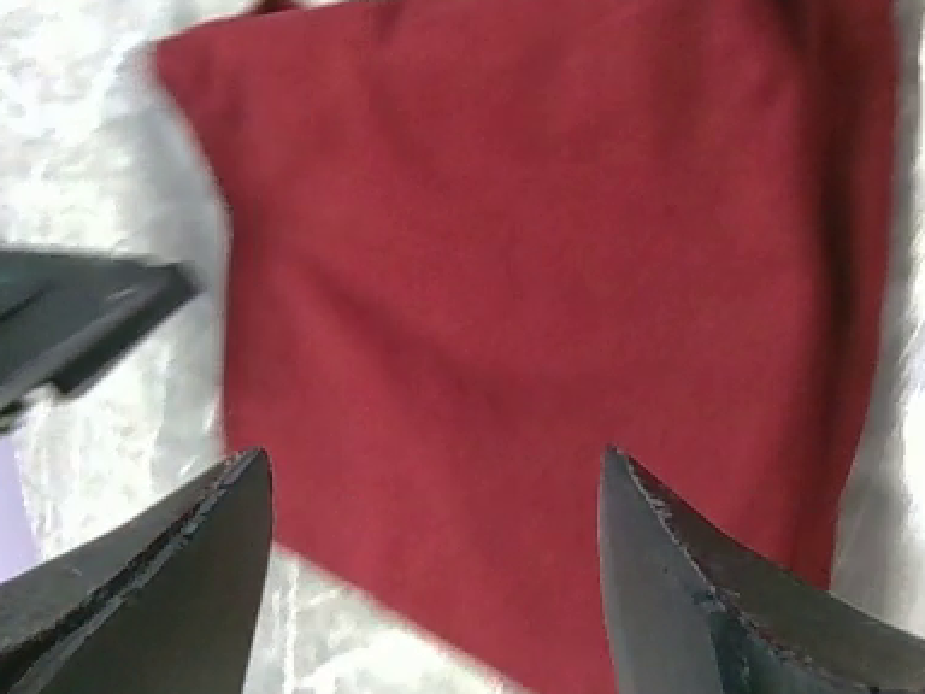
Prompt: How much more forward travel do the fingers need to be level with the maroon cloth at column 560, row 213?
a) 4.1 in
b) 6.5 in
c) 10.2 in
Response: a)

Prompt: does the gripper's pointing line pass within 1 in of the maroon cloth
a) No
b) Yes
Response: a)

